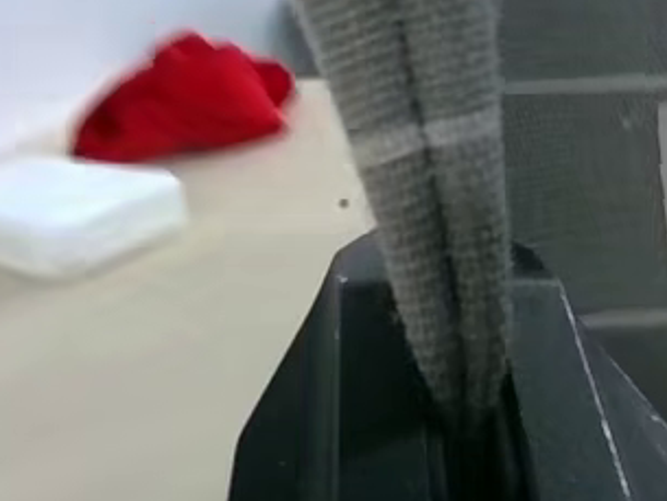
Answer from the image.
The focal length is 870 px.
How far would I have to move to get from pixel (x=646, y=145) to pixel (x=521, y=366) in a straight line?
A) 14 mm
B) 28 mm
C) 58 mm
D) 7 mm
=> C
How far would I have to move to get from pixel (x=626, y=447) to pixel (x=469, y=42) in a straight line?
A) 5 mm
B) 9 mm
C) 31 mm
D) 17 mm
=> C
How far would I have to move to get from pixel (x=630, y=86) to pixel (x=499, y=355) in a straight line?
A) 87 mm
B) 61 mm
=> B
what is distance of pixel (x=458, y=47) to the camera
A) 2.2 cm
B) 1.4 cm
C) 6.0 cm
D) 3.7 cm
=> C
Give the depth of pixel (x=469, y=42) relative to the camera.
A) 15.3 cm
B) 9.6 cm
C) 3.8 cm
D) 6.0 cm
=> D
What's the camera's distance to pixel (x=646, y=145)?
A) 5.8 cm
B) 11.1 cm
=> B
